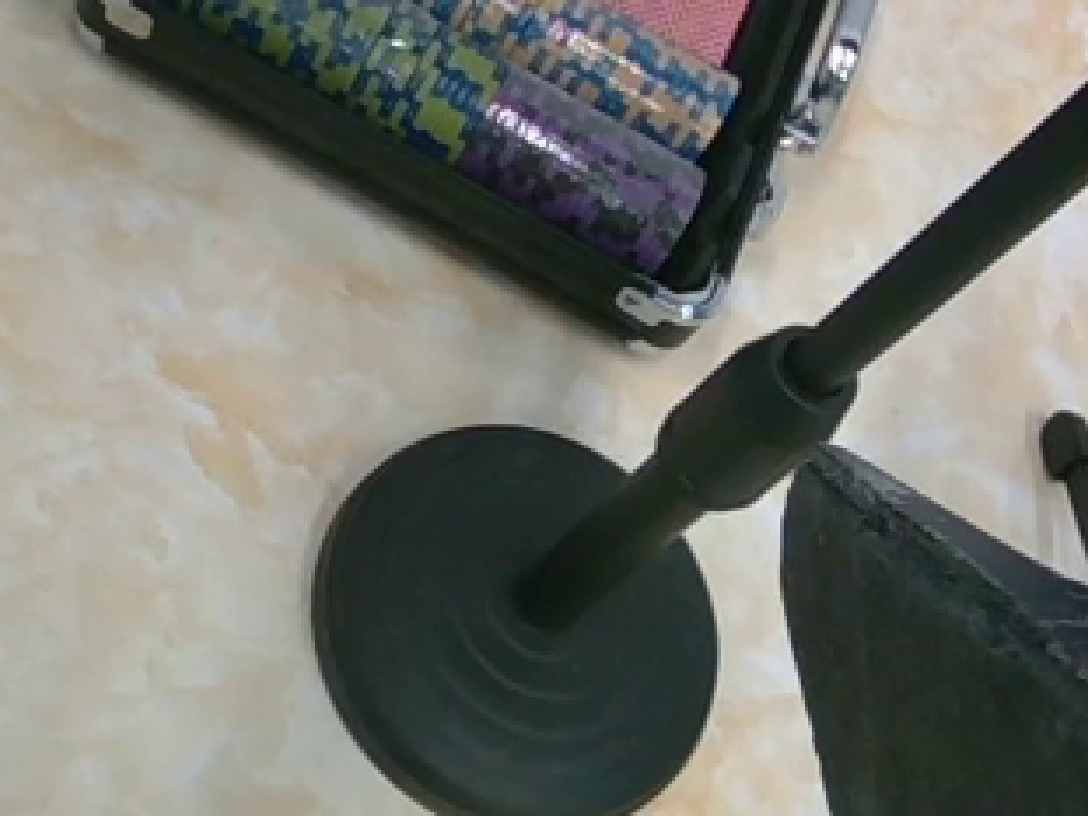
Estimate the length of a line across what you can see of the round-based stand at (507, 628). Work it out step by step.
Physical span ≈ 10.7 cm
Edges: (374, 473), (653, 797)
Span in the image = sqrt((653 - 374)^2 + (797 - 473)^2) = 428 px
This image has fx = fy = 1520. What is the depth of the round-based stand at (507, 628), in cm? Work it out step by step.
Depth = focal length * physical span / span in the image = 1520 * 10.7 / 428 = 38.0 cm
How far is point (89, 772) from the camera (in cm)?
35.1
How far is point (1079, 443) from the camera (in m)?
0.48
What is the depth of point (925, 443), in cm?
47.8
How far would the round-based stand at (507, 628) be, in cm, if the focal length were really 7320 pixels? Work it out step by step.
Depth = focal length * physical span / span in the image = 7320 * 10.7 / 428 = 183.0 cm
